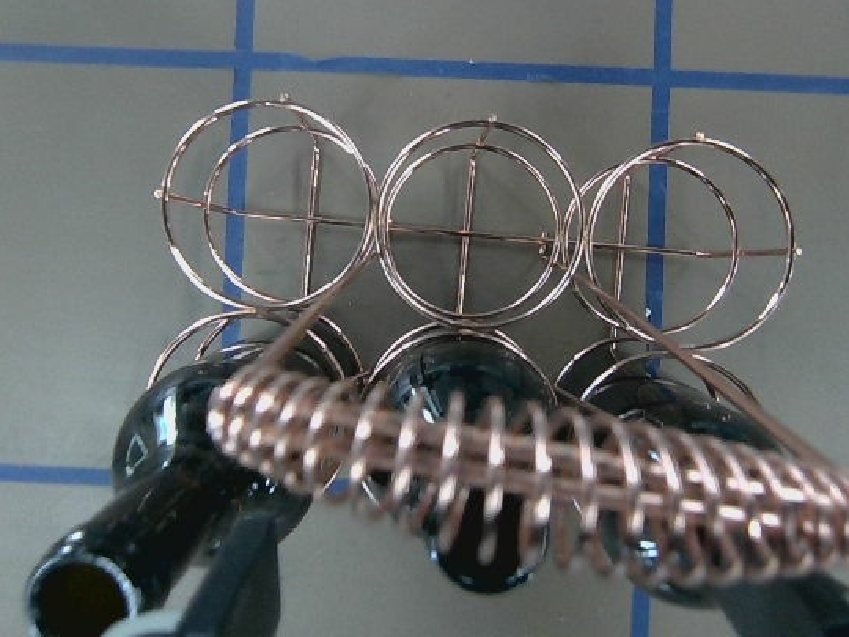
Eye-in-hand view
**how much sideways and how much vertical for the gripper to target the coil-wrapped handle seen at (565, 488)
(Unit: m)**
right by 0.004, up by 0.036

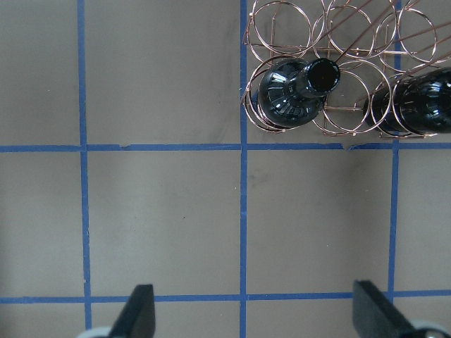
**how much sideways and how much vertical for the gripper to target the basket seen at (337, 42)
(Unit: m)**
right by 0.156, up by 0.219

